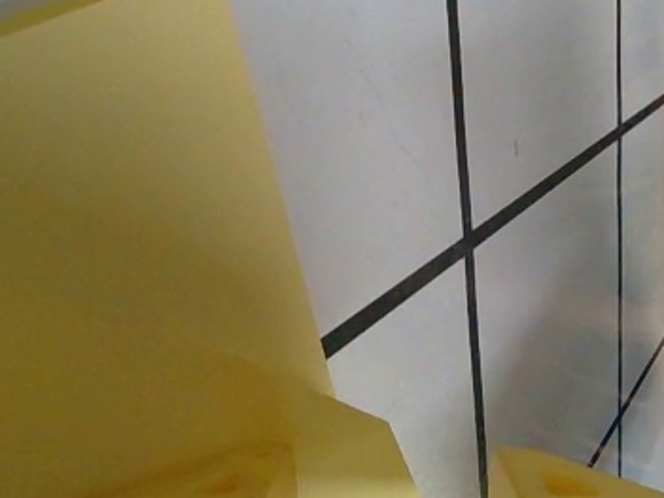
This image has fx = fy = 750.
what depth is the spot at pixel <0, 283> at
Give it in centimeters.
6.7
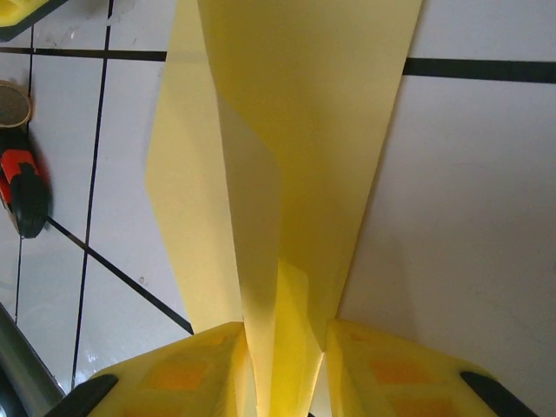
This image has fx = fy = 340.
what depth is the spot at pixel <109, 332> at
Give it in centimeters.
17.3
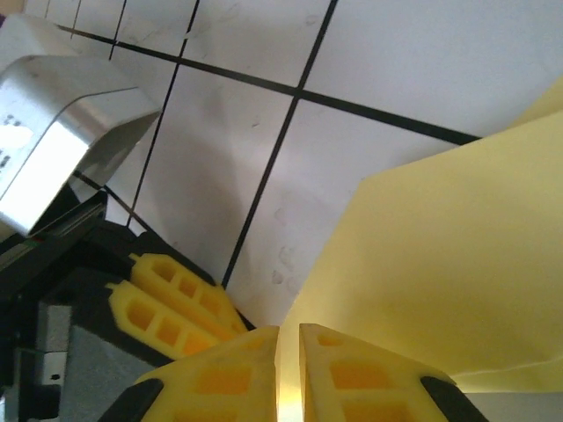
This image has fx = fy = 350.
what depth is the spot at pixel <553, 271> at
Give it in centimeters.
8.5
